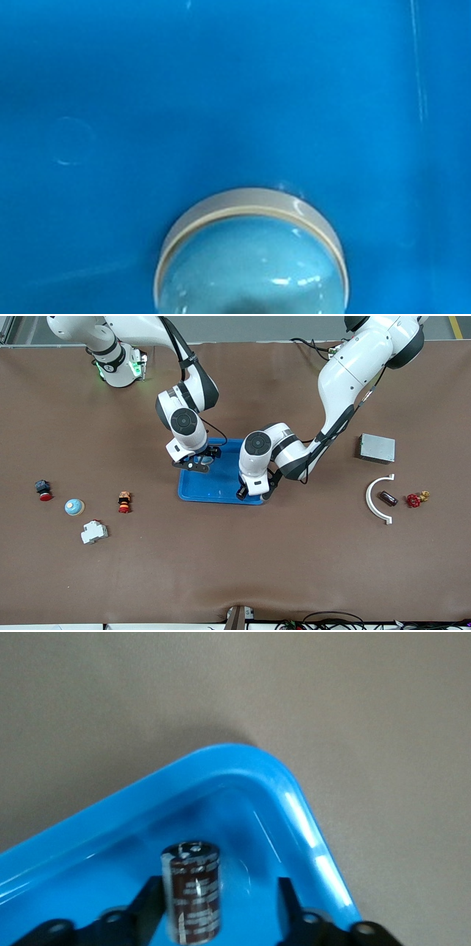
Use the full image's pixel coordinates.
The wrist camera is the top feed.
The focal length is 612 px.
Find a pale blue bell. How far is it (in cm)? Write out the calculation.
Pixel: (251, 292)
Edge pixels: (153, 292), (349, 292)
Size in the image = 349 − 153 = 196 px
Actual size ≈ 6.0 cm
Depth = focal length × actual size ÷ size in the image = 612 × 6.0 ÷ 196 = 18.7 cm
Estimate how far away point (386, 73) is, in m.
0.192
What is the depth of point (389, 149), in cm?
19.9
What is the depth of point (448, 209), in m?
0.196
